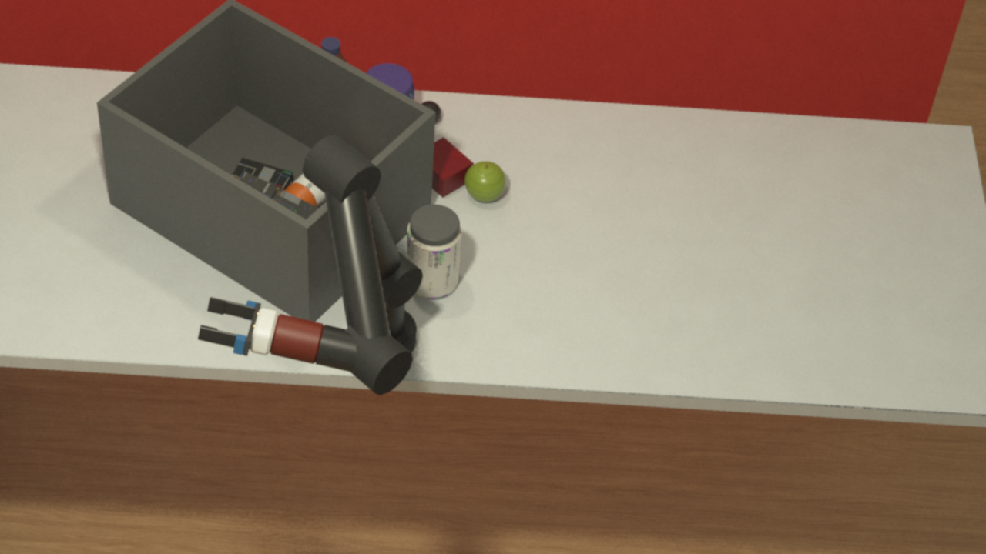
Prompt: How far is the jar at pixel x=435, y=248 located from the surface at x=433, y=126, in metres?
Response: 0.19 m

Prompt: distance from camera to the surface at x=417, y=75, in metres?
Response: 3.59 m

Prompt: Please report the distance between the lens and the jar at pixel x=435, y=248. Measure in metres.
Response: 2.88 m

Prompt: Estimate the distance that separates the surface at x=527, y=131 and the surface at x=840, y=376. Measure in metres.
Response: 0.67 m

Prompt: Give me the range from the camera to the surface at x=433, y=126. Measure in metres.
Response: 2.93 m

